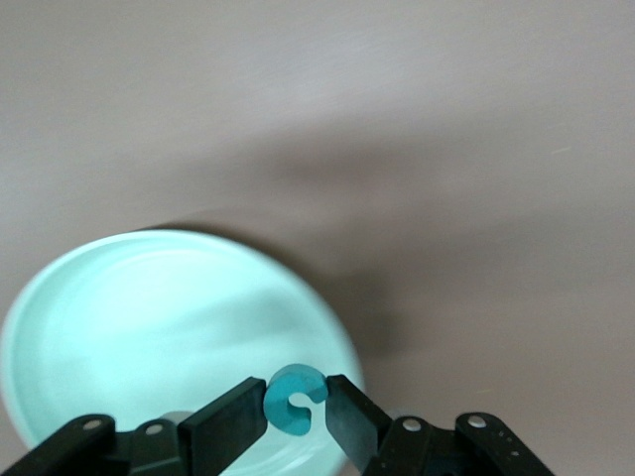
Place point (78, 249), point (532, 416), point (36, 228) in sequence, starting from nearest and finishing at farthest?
point (78, 249) → point (36, 228) → point (532, 416)

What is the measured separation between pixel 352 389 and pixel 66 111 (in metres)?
0.192

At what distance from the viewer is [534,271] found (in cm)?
21.2

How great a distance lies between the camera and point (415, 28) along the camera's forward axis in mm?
178

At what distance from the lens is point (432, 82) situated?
185mm

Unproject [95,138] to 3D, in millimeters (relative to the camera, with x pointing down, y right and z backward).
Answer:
(-54, -116, -197)

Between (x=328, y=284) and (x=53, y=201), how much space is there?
157 millimetres

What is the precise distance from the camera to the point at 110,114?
7.61 inches

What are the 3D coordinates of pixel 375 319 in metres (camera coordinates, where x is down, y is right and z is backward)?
(0.045, 0.032, -0.223)

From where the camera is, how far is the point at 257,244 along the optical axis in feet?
0.692

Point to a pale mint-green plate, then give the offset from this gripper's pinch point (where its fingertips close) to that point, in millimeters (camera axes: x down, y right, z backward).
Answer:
[150, 317], offset (-19, -87, -54)

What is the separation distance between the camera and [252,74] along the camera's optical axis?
186 millimetres

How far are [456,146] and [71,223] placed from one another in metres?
0.210

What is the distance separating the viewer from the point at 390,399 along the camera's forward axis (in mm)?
239

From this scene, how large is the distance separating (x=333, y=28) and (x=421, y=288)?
14.1 cm

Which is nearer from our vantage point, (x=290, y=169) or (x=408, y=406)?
(x=290, y=169)

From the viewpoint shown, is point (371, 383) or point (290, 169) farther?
point (371, 383)

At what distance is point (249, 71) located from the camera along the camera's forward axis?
0.610ft
